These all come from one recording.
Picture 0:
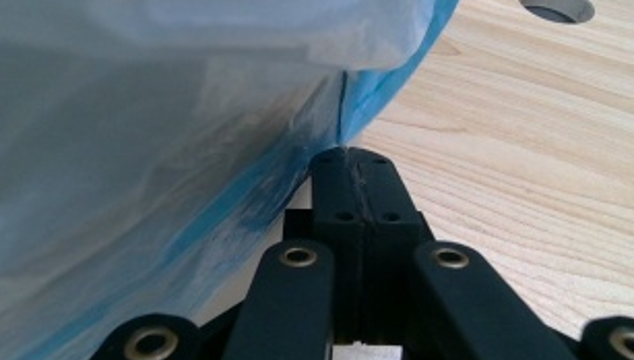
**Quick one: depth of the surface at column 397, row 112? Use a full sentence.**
The range from the camera to the surface at column 397, row 112 is 23.1 centimeters.

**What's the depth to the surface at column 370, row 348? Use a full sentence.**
In camera coordinates, the surface at column 370, row 348 has a depth of 15.8 centimeters.

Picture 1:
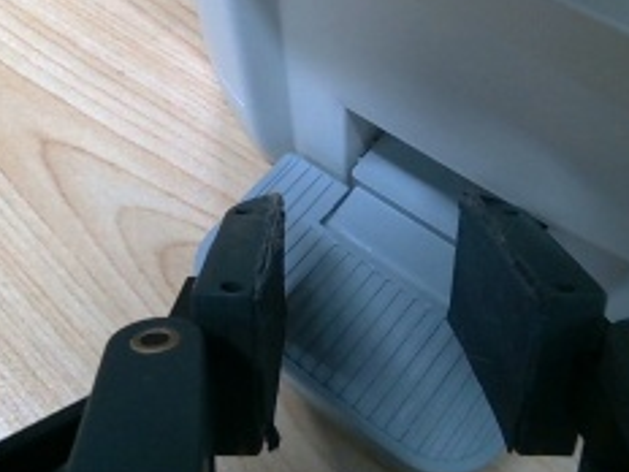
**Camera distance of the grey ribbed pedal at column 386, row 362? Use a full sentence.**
From where the picture was taken, the grey ribbed pedal at column 386, row 362 is about 9.5 centimeters away.

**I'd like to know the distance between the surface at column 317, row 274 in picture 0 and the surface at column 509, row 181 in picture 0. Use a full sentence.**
Measured in 3D, the distance from the surface at column 317, row 274 in picture 0 to the surface at column 509, row 181 in picture 0 is 16.4 centimeters.

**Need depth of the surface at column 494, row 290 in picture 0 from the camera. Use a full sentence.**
Measured from the camera, the surface at column 494, row 290 in picture 0 is 6.5 centimeters away.

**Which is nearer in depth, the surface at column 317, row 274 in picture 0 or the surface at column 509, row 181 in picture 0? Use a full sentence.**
Between the surface at column 509, row 181 in picture 0 and the surface at column 317, row 274 in picture 0, the nearer to the camera turns out to be the surface at column 317, row 274 in picture 0.

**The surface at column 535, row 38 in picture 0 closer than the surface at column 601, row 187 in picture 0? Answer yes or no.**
No

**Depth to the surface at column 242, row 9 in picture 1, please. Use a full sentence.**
Relative to the camera, the surface at column 242, row 9 in picture 1 sits at a depth of 9.8 centimeters.

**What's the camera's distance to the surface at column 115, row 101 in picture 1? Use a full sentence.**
Along the camera's viewing axis, the surface at column 115, row 101 in picture 1 is 15.4 centimeters out.

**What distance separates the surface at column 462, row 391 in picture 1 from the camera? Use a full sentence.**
The surface at column 462, row 391 in picture 1 sits 9.3 centimeters from the camera.

